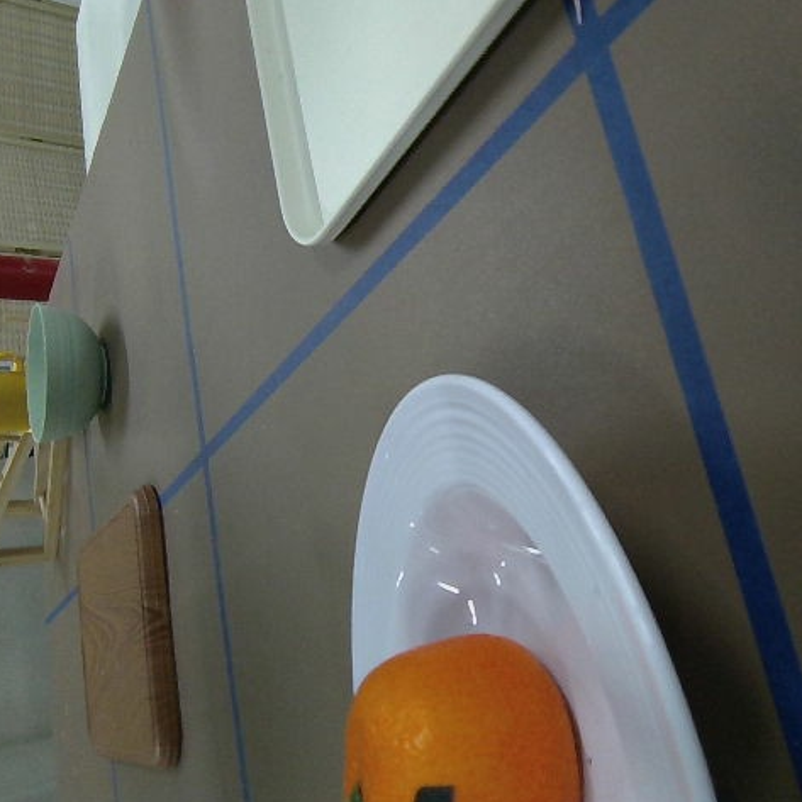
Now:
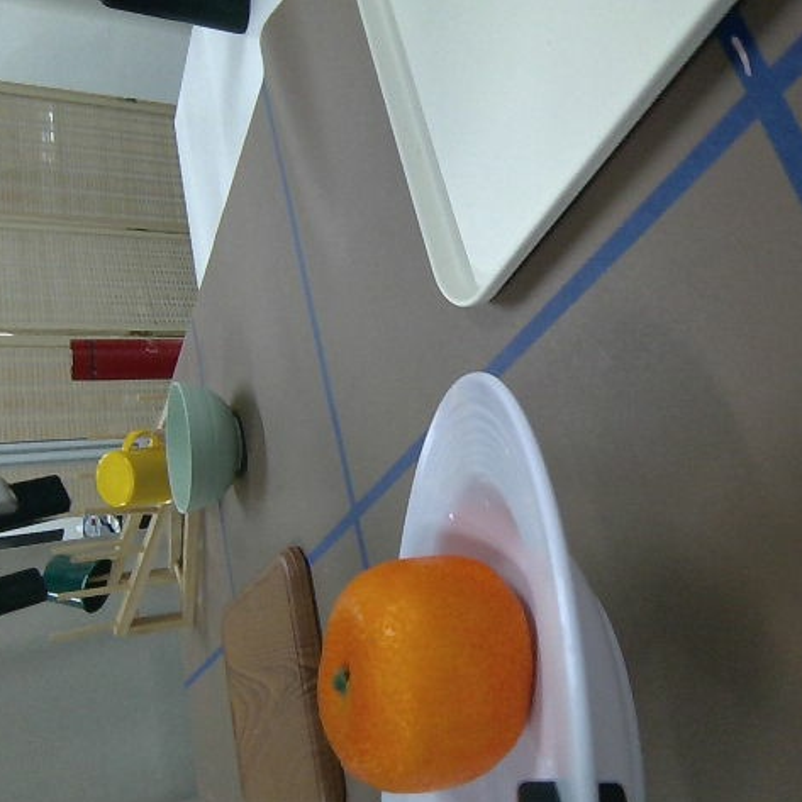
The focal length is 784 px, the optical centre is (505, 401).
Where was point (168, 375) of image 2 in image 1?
[44, 297]
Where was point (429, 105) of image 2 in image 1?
[294, 27]
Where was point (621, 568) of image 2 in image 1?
hidden
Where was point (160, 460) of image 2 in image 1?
[20, 386]
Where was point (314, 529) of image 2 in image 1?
[167, 468]
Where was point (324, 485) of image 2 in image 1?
[179, 424]
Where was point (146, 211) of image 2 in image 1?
[42, 120]
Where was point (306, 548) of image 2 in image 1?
[159, 487]
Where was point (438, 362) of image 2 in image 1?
[287, 302]
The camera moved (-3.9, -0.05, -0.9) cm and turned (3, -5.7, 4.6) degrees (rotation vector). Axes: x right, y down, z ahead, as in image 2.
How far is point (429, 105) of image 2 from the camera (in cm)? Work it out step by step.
Match in image 1: (294, 27)
Lens distortion: small
With the camera's turn undone = (294, 27) rotated by (-3, 5.7, -4.6) degrees = (353, 98)
Shift in x = 353 - 429 = -76 px
Pixels from centre = 353 - 505 = -152 px
Depth = (focal length · move right - pixels from centre · move ahead) / shift = (784 · (-3.9) - (-152) · (-0.9)) / (-76) = (-3057.6 - 136.8) / (-76) = -3194.4 / (-76) = 42.0 cm
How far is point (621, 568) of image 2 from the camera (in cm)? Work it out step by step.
Match in image 1: hidden, so can't triangulate
Estimated depth ≈ 30.7 cm
